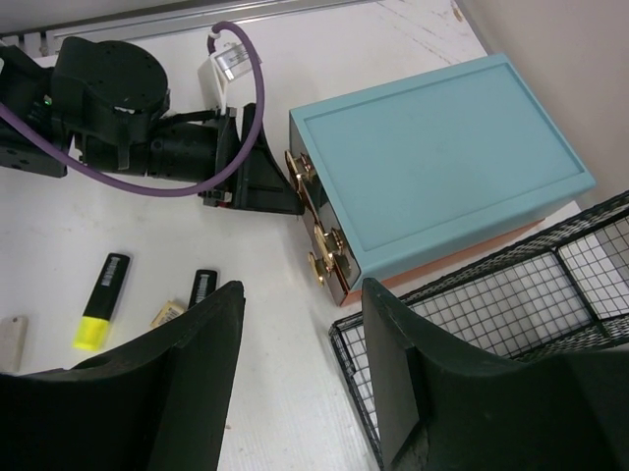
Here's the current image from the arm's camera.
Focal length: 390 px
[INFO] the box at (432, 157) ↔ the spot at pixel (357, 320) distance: 0.192 metres
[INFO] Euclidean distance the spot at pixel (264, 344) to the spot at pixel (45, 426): 0.381 metres
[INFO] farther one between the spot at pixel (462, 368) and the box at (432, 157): the box at (432, 157)
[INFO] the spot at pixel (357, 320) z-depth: 0.426 metres
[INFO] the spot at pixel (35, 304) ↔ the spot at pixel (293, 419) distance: 0.301 metres
